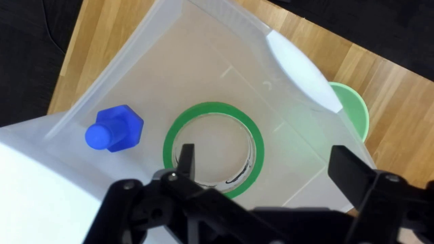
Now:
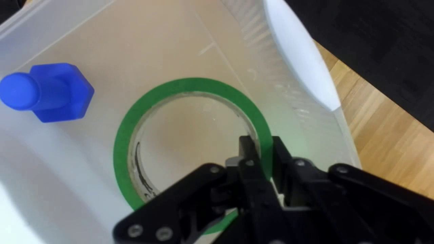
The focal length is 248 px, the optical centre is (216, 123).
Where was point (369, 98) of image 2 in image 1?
[389, 75]
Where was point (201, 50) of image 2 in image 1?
[222, 74]
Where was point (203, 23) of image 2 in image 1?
[220, 52]
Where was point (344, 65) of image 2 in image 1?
[360, 47]
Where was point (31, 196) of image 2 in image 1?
hidden
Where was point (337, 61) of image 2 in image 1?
[352, 45]
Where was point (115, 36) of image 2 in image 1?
[153, 76]
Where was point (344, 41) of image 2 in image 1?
[364, 9]
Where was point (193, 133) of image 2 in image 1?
[225, 142]
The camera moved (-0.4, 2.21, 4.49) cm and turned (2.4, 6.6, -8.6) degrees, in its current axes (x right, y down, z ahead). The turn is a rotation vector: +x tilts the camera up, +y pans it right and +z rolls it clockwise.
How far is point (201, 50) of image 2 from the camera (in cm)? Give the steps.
Match in image 1: (222, 74)
Lens distortion: small
Without the rotation = (222, 74) rotated by (-2.4, -6.6, 8.6) degrees = (200, 84)
Disparity in y = 84 - 50 = 34 px
Pixels from centre = 84 - 123 = -39 px
Depth = (focal length * move down - pixels from centre * move ahead) / disparity = (248 * 2.21 - (-39) * 4.49) / 34 = (548.08 - (-175.11)) / 34 = 723.19 / 34 = 21.3 cm
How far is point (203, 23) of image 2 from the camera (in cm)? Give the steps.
Match in image 1: (220, 52)
Lens distortion: small
Without the rotation = (220, 52) rotated by (-2.4, -6.6, 8.6) degrees = (201, 62)
Disparity in y = 62 - 23 = 39 px
Pixels from centre = 62 - 123 = -61 px
Depth = (focal length * move down - pixels from centre * move ahead) / disparity = (248 * 2.21 - (-61) * 4.49) / 39 = (548.08 - (-273.89)) / 39 = 821.97 / 39 = 21.1 cm
